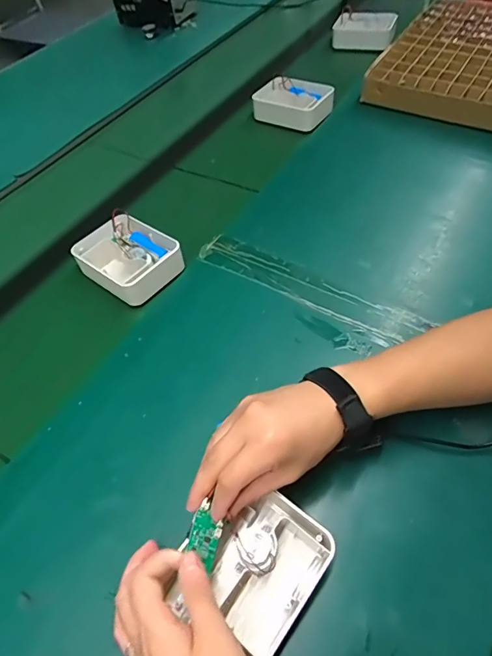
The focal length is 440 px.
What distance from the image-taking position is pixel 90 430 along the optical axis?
456 mm

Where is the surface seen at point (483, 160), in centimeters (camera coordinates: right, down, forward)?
(37.1, -26.2, 68.3)

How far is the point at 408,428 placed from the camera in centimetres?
42.0

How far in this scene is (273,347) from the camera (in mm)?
501

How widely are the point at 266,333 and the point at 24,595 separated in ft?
1.111

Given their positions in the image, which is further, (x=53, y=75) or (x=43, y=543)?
(x=53, y=75)

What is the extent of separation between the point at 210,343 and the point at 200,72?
951mm

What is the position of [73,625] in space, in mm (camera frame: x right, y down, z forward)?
(-141, 243, 357)

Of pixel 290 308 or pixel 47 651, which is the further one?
pixel 290 308

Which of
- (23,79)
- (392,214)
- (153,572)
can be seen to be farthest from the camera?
(23,79)

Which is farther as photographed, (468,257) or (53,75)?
(53,75)

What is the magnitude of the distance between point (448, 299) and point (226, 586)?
1.299 ft

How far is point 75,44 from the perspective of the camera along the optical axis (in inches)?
41.47

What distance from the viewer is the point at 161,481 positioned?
1.372ft

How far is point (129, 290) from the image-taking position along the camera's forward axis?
54.6 centimetres

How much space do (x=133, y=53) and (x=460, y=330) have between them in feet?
3.404

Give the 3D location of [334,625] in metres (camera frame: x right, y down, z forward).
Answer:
(0.071, 0.239, 0.351)

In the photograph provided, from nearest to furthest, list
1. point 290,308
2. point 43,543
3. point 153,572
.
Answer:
1. point 153,572
2. point 43,543
3. point 290,308

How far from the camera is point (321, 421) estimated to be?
13.24 inches

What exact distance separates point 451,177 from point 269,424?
54.8 cm

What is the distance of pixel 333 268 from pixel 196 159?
34.6 cm

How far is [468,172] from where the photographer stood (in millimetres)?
668

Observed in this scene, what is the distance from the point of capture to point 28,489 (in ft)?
1.396
